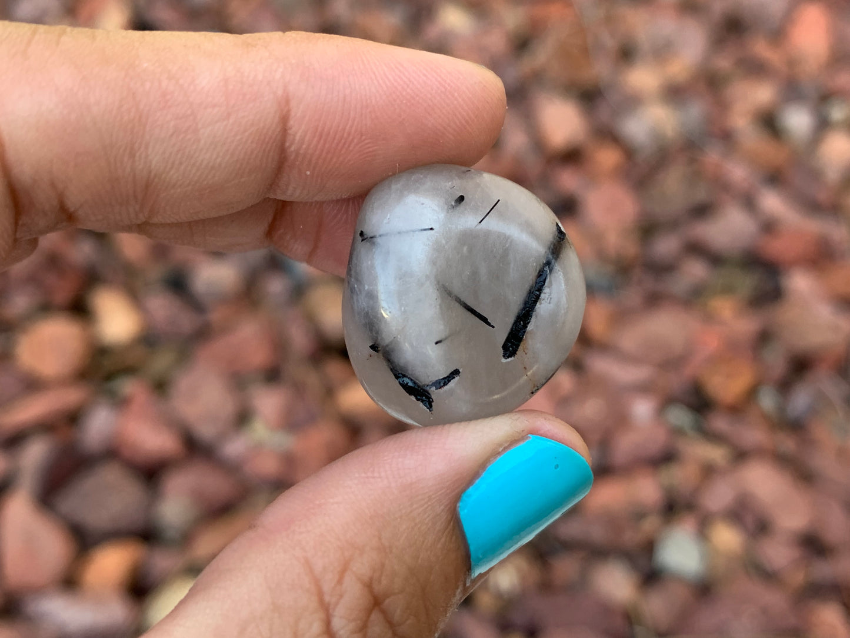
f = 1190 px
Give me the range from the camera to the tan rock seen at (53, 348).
36.5 cm.
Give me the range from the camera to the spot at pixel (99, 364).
36.9 cm.
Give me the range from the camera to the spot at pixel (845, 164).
42.2 cm.
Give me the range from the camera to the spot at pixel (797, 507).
34.8 cm.
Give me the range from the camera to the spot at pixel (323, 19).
43.8 cm.
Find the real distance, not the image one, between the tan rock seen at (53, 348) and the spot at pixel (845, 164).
27.5 cm.
